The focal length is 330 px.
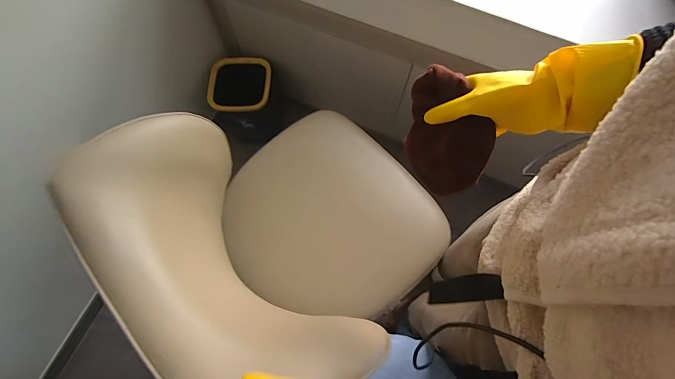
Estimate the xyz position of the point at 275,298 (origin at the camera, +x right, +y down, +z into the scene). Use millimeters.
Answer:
(-120, 210, 643)

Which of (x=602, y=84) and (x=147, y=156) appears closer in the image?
(x=602, y=84)

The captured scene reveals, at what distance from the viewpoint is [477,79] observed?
0.388 meters

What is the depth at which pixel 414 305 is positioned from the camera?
30.01 inches

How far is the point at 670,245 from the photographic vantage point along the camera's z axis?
0.440 ft

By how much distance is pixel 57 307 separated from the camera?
1366 millimetres

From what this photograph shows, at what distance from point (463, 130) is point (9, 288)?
5.623ft

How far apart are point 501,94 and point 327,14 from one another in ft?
2.501

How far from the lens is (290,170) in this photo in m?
0.684

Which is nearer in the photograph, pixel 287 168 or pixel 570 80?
pixel 570 80

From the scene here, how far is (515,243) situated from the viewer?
0.308 metres

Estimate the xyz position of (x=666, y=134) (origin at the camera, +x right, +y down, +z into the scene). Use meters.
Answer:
(0.166, -0.028, 0.169)

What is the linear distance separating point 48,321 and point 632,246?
1.799 metres

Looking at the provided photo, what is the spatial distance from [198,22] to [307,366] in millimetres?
1174

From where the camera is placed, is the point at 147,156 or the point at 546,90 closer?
the point at 546,90

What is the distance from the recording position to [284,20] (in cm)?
103.4

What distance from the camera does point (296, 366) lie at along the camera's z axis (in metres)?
0.418

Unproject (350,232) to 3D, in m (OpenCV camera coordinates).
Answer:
(0.026, 0.090, 0.694)

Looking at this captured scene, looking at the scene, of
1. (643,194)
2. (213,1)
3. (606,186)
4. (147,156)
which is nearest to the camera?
(643,194)

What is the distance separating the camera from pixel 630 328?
163mm

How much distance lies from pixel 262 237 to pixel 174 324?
0.277m

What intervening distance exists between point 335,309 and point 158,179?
1.281 feet

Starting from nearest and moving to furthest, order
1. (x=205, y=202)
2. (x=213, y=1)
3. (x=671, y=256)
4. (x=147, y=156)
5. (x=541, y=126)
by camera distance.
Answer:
1. (x=671, y=256)
2. (x=541, y=126)
3. (x=147, y=156)
4. (x=205, y=202)
5. (x=213, y=1)
